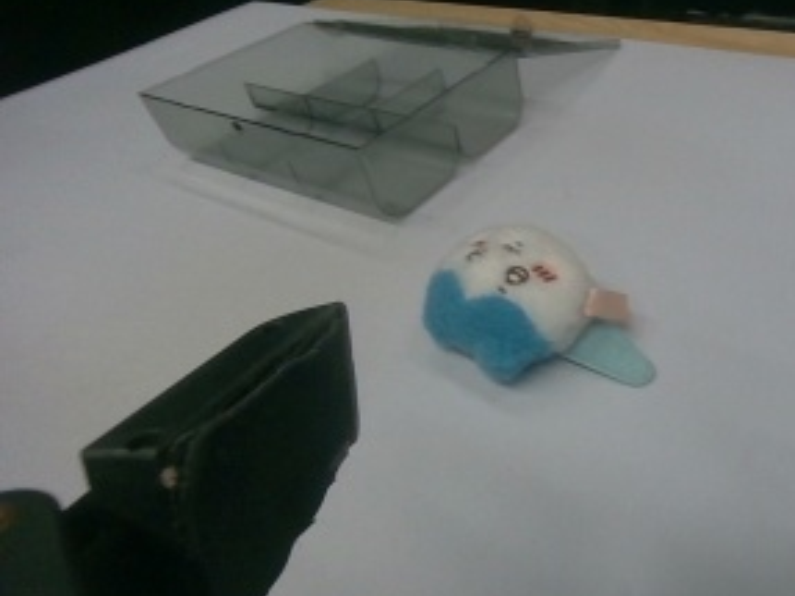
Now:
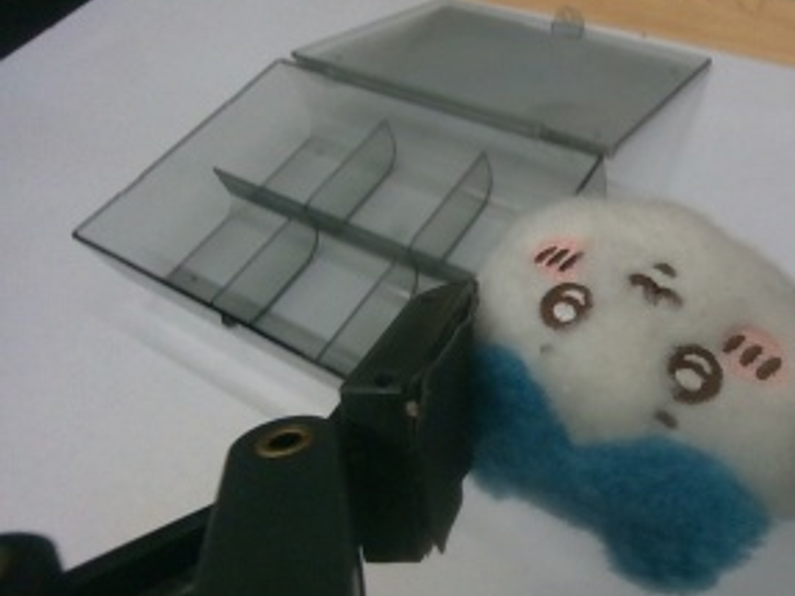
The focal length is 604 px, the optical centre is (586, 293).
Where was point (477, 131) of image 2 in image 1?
[435, 51]
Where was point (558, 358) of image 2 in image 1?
moved
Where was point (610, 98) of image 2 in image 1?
[544, 62]
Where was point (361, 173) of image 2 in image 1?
[352, 90]
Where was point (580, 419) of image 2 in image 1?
moved
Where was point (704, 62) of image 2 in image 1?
[616, 43]
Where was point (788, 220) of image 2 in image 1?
[657, 113]
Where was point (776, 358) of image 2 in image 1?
moved
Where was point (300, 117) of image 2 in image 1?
[315, 67]
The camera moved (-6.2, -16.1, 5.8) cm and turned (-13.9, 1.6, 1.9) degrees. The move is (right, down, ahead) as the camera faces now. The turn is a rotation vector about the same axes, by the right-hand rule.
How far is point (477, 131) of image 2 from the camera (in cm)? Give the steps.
Match in image 1: (435, 51)
Lens distortion: small
Without the rotation = (435, 51) rotated by (13.9, -1.6, -1.9) degrees = (382, -138)
Parallax in y = -138 - 131 = -269 px
Pixels from centre = -138 - 293 = -431 px
Depth = (focal length * move down - pixels from centre * move ahead) / parallax = (604 * (-16.1) - (-431) * 5.8) / (-269) = (-9724.4 - (-2499.8)) / (-269) = -7224.6 / (-269) = 26.9 cm
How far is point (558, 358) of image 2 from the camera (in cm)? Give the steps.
Match in image 1: it moved, so can't triangulate
Depth by eye ~ 7.4 cm
